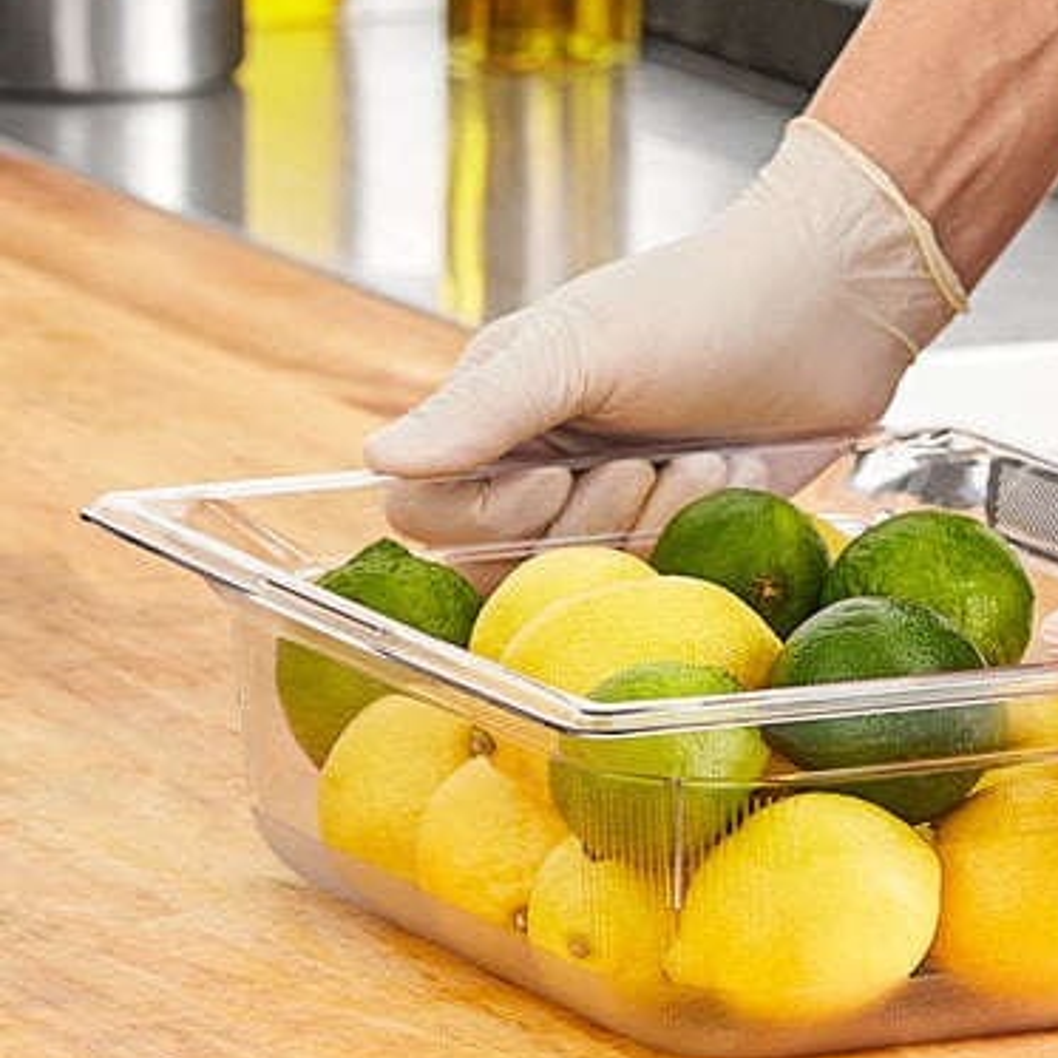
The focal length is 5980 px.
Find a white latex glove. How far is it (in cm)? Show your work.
Pixel: (685, 353)
Endpoints: (395, 506), (928, 228)
Span in the image = sqrt((928 - 395)**2 + (506 - 228)**2) = 601 px
Physical span ~ 18.0 cm
Distance from the camera = focal length * physical span / span in the image = 5980 * 18.0 / 601 = 179.1 cm
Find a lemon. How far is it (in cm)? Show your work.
Pixel: (642, 633)
Endpoints: (509, 642), (770, 628)
Span in the image = sqrt((770 - 509)**2 + (642 - 628)**2) = 261 px
Physical span ~ 6.5 cm
Distance from the camera = focal length * physical span / span in the image = 5980 * 6.5 / 261 = 148.9 cm
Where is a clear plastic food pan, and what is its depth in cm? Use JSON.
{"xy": [741, 770], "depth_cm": 143.0}
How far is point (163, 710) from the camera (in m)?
1.750
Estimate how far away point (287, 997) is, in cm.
151.2
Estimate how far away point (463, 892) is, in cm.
150.2
